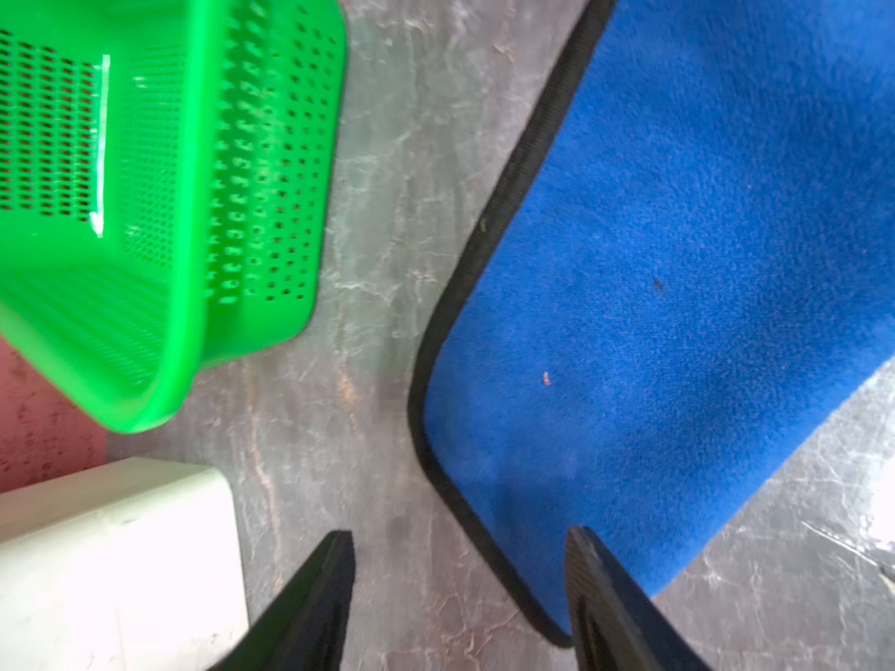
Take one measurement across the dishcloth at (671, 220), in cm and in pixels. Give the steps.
True size ≈ 15.5 cm
Opposite edges: (541, 93), (850, 396)
Size in pixels = √((850 - 541)² + (396 - 93)²) = 433 px
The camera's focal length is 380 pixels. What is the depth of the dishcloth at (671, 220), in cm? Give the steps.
Depth = focal length · true size / size in pixels = 380 · 15.5 / 433 = 13.6 cm
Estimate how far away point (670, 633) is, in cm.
6.2
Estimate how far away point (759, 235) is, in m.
0.131
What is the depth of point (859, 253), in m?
0.117
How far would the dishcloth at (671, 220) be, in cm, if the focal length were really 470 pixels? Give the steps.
Depth = focal length · true size / size in pixels = 470 · 15.5 / 433 = 16.8 cm
